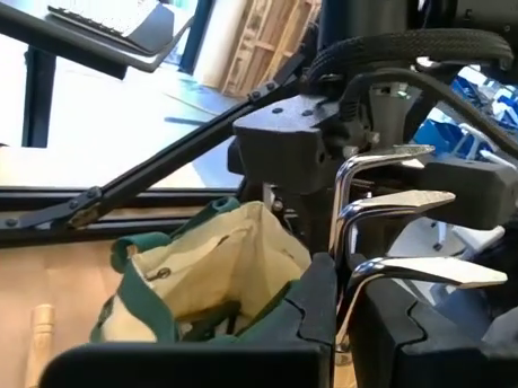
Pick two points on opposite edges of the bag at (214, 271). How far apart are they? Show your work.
Physical size ≈ 16.7 cm
Edge pixels: (99, 318), (296, 239)
Size in the image = sqrt((296 - 99)^2 + (318 - 239)^2) = 212 px
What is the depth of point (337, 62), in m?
0.195
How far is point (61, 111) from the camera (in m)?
2.053
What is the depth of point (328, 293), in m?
0.077
